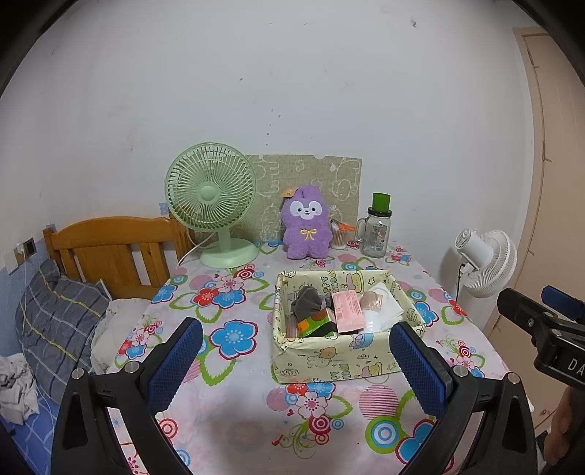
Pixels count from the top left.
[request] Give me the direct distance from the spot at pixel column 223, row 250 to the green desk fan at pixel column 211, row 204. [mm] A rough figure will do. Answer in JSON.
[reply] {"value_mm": 185}
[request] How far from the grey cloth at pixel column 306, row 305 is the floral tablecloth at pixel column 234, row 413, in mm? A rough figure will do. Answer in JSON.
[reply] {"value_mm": 189}
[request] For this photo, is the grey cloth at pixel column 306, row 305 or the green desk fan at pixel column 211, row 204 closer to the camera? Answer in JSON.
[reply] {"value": "grey cloth"}
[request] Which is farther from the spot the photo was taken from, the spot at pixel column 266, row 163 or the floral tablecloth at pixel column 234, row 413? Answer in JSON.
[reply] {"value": "spot at pixel column 266, row 163"}
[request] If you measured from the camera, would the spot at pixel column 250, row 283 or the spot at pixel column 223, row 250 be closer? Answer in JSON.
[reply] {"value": "spot at pixel column 250, row 283"}
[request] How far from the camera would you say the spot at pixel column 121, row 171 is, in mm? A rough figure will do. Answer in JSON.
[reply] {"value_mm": 587}
